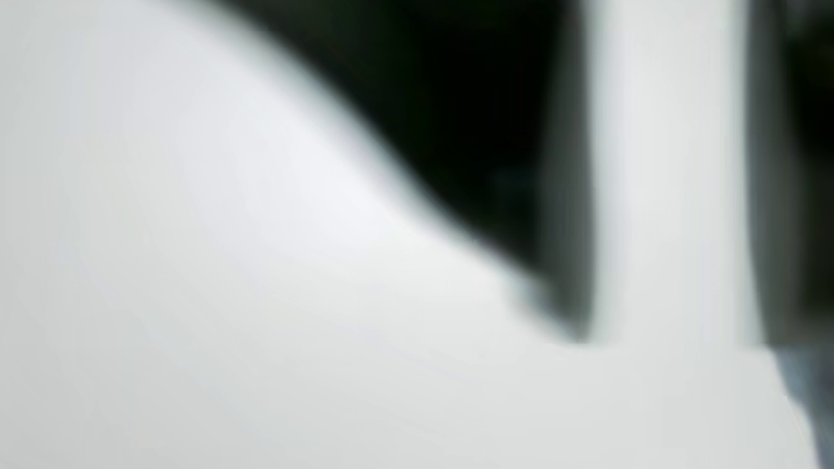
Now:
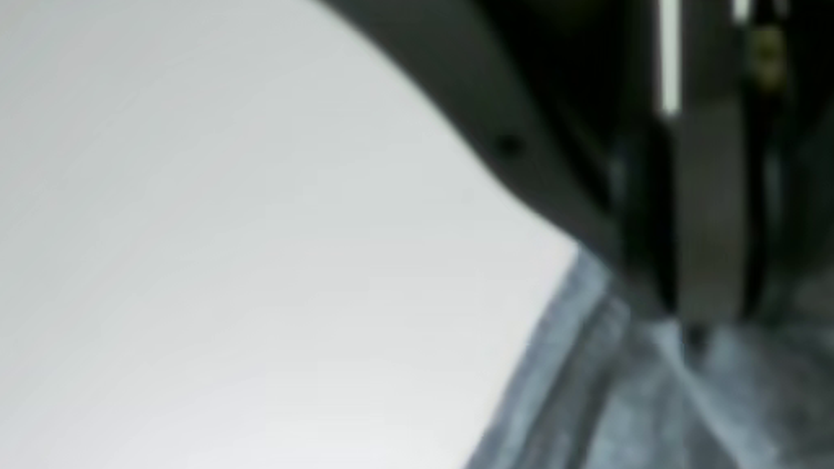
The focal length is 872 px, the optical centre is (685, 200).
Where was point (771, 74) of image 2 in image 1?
on the gripper
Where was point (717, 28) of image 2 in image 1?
on the gripper
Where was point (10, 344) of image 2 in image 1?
out of view
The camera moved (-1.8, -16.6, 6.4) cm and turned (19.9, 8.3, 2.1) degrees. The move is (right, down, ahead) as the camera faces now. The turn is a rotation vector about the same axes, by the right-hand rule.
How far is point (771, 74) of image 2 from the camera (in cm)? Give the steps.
In image 1: it moves with the camera, so can't triangulate
Estimated depth ≈ 9.4 cm
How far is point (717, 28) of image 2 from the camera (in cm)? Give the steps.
In image 1: it moves with the camera, so can't triangulate
Estimated depth ≈ 9.8 cm
